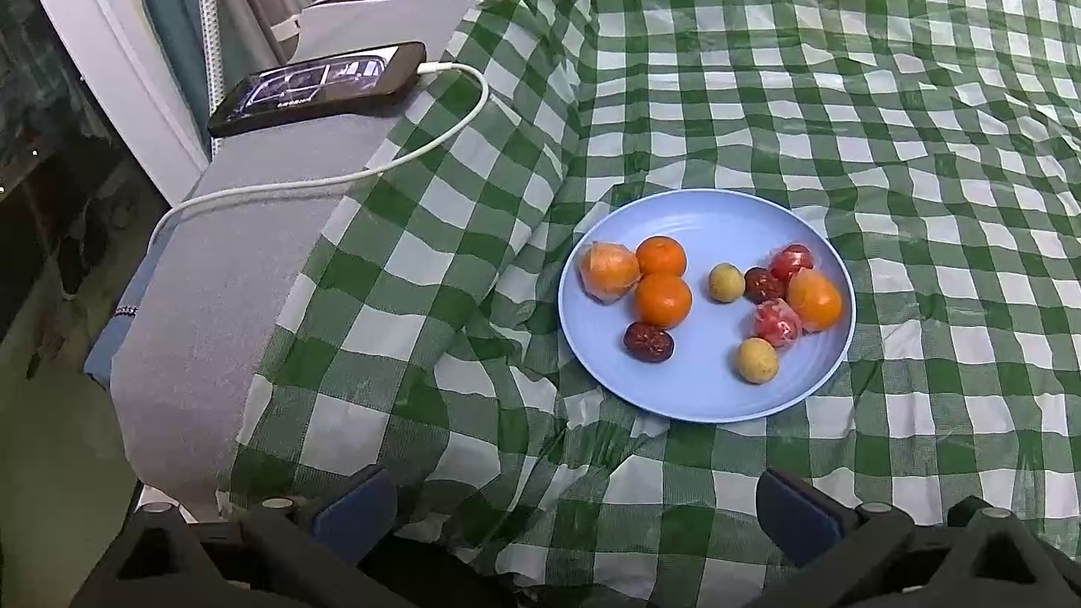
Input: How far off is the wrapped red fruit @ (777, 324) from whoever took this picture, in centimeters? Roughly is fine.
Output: Its depth is about 33 centimeters.
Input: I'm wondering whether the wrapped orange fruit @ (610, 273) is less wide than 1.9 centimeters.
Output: nope
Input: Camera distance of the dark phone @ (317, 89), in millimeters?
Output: Around 324 millimeters.
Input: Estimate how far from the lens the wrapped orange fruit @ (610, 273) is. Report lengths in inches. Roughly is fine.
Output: 15 inches, roughly.
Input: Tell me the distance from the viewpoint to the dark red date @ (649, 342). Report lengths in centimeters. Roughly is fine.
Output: I'd estimate 35 centimeters.
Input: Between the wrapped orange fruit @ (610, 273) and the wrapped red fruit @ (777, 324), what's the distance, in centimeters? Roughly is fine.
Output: I get 12 centimeters.
